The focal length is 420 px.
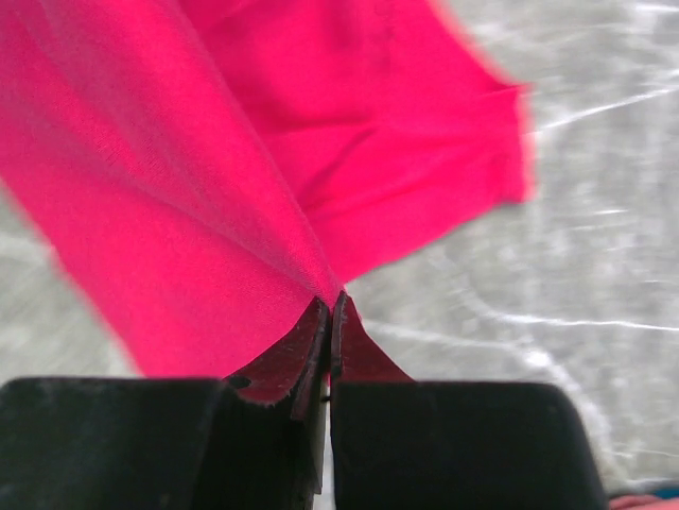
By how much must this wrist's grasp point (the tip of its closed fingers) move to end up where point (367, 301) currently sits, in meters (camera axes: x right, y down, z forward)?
(0.017, 0.011, 0.106)

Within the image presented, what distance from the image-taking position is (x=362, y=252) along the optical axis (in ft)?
0.81

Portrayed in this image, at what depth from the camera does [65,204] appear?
0.22 meters

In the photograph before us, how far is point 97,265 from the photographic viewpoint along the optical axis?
0.23m

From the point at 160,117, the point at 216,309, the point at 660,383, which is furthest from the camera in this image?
the point at 660,383

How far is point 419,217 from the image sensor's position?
0.25 metres

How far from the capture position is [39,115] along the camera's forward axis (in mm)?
205

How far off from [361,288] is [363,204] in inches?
2.00

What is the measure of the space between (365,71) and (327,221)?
85 millimetres

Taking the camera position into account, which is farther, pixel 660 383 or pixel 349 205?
pixel 660 383

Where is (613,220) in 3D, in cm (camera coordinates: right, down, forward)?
(17.1, -2.1, 26.7)

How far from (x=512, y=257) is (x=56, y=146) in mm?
264

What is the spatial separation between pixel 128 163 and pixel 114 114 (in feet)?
0.08

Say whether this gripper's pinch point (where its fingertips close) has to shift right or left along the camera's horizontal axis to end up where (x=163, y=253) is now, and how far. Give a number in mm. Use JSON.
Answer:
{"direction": "left", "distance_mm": 94}

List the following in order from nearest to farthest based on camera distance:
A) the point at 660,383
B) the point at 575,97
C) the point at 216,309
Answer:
the point at 216,309, the point at 575,97, the point at 660,383

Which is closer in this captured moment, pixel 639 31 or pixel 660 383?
pixel 639 31

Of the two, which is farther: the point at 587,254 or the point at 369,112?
the point at 587,254

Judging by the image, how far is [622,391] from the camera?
0.29 m

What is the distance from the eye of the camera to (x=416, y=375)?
267 mm

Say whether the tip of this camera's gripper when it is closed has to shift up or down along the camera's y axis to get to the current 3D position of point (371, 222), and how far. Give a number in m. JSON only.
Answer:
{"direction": "up", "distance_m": 0.036}

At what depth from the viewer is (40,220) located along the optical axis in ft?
0.73

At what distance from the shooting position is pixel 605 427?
29.3 centimetres

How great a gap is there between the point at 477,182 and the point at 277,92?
4.94 inches

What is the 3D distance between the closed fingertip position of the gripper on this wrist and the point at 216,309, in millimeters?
105

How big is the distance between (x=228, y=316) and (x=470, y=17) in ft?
0.71

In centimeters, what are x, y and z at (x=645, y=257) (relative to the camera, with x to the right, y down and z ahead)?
(19.8, 0.3, 27.4)

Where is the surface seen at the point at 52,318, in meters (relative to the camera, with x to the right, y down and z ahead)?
(-0.167, 0.037, 0.233)
